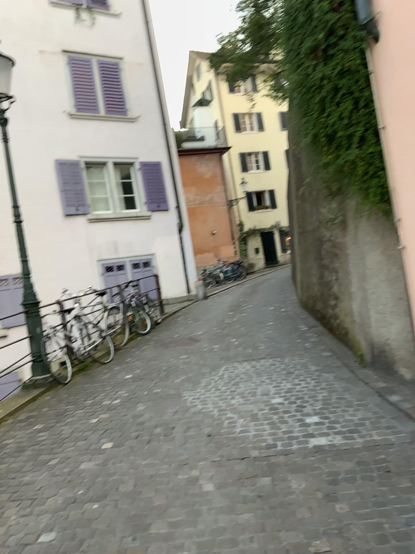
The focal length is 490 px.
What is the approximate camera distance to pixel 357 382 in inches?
178

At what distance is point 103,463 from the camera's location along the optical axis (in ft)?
11.5

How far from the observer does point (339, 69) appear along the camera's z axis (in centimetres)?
418

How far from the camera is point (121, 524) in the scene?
2697 mm

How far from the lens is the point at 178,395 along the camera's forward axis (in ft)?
15.9

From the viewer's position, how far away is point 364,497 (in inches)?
105

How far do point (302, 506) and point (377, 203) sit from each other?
2.64 m

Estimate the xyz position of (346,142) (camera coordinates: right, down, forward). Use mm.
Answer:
(1257, -1221, 4408)

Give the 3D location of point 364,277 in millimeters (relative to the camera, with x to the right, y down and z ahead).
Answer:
(1537, 11, 4765)

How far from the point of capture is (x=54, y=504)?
3012 millimetres

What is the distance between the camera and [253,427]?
12.5ft

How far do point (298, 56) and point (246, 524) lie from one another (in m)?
3.84

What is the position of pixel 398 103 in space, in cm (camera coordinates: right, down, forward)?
(148, -134, 377)

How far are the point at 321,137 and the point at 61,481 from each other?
3.63 metres

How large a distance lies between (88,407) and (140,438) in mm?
1206

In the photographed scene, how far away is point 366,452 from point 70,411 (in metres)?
2.93

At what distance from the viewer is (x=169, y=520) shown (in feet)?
8.80

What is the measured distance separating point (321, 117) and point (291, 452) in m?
2.93
